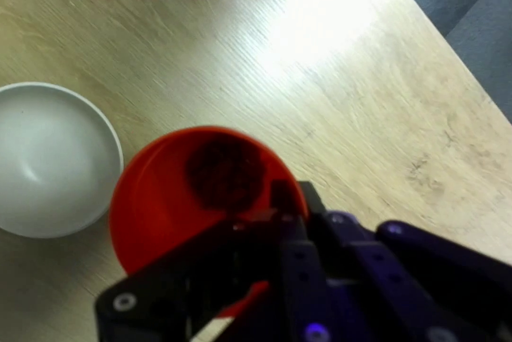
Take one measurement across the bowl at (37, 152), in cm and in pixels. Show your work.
Actual span ≈ 14.9 cm
Edges: (8, 231), (63, 87)
Span in the image = sqrt((63 - 8)^2 + (231 - 87)^2) = 154 px
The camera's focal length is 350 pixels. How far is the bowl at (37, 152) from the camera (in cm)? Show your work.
Depth = focal length * actual span / span in the image = 350 * 14.9 / 154 = 33.9 cm
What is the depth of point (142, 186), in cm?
18.6
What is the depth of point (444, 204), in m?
0.463
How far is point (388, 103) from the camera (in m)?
0.422
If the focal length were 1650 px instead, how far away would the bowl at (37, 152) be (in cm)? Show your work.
Depth = focal length * actual span / span in the image = 1650 * 14.9 / 154 = 159.6 cm
